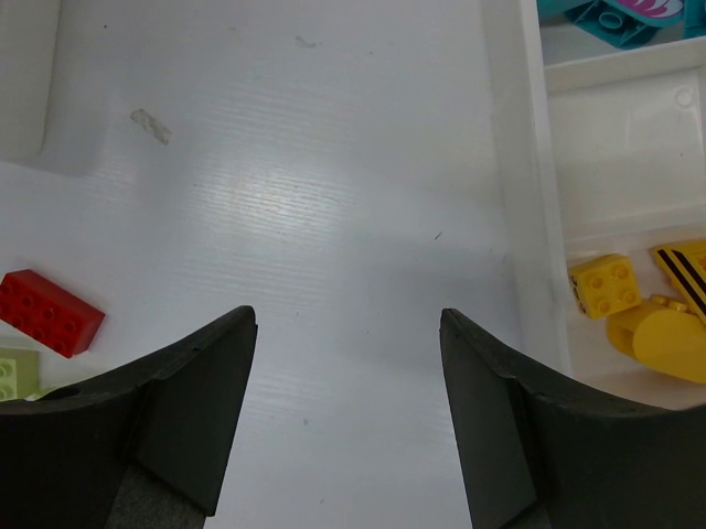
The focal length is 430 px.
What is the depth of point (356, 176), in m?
0.284
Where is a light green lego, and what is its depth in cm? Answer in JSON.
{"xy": [18, 363], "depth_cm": 29.3}
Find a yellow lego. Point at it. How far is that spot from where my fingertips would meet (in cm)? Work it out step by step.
Where the fingertips would meet: at (345, 317), depth ≈ 14.9 cm
Yellow lego: at (603, 283), depth ≈ 26.2 cm
Forward = object depth - fingertip depth = 26.2 - 14.9 = 11.3 cm
Right of the fingertips ≈ 15.3 cm
Down from the fingertips ≈ -0.5 cm
Total distance = sqrt(forward^2 + right^2 + down^2) = sqrt(11.3^2 + 15.3^2 + (-0.5)^2) = 19.0 cm
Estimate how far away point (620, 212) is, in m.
0.278
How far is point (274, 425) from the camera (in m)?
0.308
